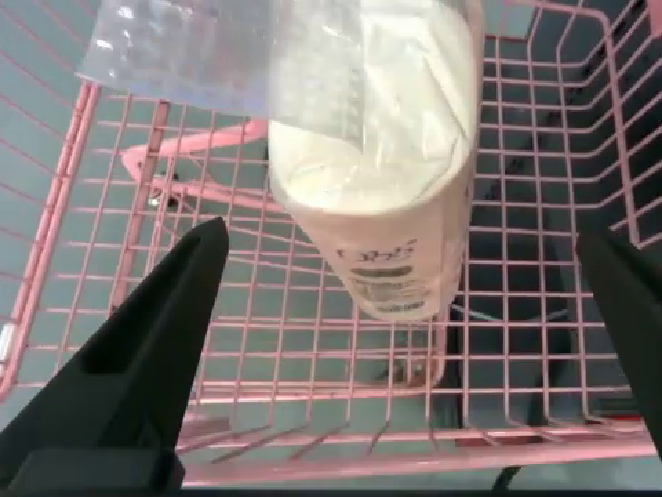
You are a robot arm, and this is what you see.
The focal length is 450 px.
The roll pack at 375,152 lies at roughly 132 millimeters from the camera.
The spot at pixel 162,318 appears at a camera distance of 94 millimeters.
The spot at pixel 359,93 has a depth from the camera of 133 millimeters.
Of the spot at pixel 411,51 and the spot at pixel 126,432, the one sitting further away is the spot at pixel 411,51.
